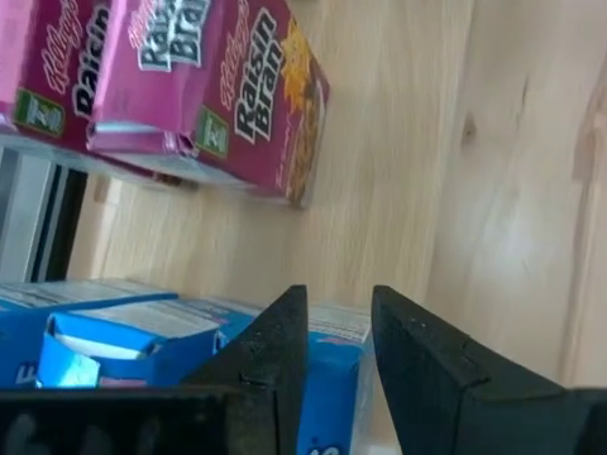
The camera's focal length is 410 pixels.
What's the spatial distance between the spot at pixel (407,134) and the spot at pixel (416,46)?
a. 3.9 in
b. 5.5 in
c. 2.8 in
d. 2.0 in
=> d
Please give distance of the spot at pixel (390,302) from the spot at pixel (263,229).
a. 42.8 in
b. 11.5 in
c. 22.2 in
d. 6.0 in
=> d
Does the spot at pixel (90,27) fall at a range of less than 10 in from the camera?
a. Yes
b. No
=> a
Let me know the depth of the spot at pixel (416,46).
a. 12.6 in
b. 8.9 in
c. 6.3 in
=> b
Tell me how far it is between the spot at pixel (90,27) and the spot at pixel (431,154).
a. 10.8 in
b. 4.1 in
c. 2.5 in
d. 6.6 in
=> d
